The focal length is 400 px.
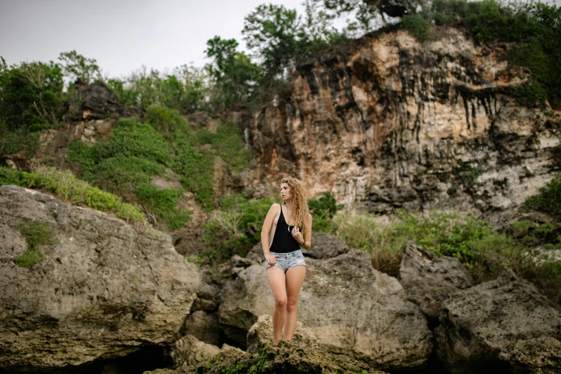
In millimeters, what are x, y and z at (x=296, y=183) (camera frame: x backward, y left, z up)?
(-5051, -200, 50)

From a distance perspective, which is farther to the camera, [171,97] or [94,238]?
[171,97]

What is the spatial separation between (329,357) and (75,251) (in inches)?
210

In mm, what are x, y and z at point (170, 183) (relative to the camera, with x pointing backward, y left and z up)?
(-17750, 4931, 144)

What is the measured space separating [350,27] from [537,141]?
10235 millimetres

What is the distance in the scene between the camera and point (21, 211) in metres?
6.96

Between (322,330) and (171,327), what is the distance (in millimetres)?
2879

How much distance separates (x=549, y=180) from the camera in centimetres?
1432

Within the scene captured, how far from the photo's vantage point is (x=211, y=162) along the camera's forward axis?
65.6 feet

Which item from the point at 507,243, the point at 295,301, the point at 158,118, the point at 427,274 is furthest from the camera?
the point at 158,118

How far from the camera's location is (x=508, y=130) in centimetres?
1593

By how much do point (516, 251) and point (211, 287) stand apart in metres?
8.04

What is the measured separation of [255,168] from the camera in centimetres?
1994

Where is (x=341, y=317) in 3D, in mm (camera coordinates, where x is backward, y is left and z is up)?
(-7348, -1127, -2406)

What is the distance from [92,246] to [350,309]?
16.2 ft

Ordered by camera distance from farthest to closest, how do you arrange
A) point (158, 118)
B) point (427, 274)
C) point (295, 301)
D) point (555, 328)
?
point (158, 118) → point (427, 274) → point (555, 328) → point (295, 301)

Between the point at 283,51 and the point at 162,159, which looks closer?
the point at 162,159

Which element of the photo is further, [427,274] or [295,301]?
[427,274]

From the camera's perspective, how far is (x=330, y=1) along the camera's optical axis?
20.3m

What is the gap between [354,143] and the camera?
18.5m

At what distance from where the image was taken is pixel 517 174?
14984 millimetres

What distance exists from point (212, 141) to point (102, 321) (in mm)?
15286

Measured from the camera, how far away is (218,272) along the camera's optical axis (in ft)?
37.3
